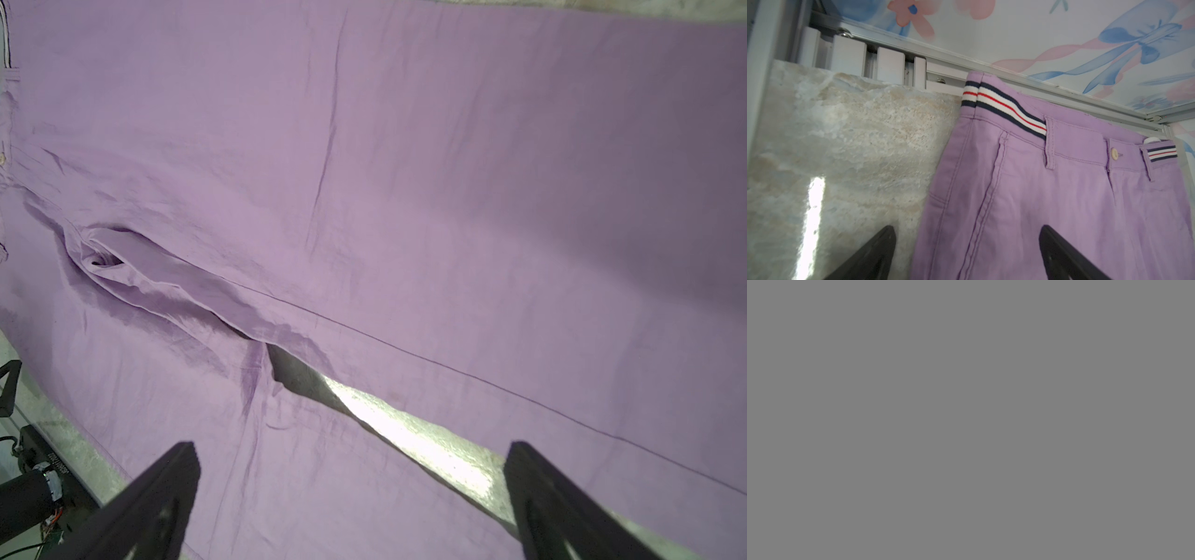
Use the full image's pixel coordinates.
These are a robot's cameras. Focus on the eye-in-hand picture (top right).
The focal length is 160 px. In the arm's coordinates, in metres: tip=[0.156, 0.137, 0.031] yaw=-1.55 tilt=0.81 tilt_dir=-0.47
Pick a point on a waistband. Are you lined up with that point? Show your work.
Waistband: at (1004, 106)
Spot straight below the gripper: (958, 224)
Error right in the picture ≈ 0.036 m
Error up in the picture ≈ 0.085 m
Picture right, in the arm's axes = (cos(yaw), sin(yaw)) = (cos(-1.55), sin(-1.55)) = (0.021, -1.000)
Picture up, in the arm's axes = (-sin(yaw), cos(yaw)) = (1.000, 0.021)
Move = error right * picture right + error up * picture up = 0.036 * (0.021, -1.000) + 0.085 * (1.000, 0.021) = (0.086, -0.034) m
Target = tip + move = (0.156, 0.137) + (0.086, -0.034) = (0.242, 0.103) m
Length of the move = sqrt(0.086^2 + (-0.034)^2) = 0.092 m
Lined up (within 0.02 m)? 0.092 >= 0.02, so no
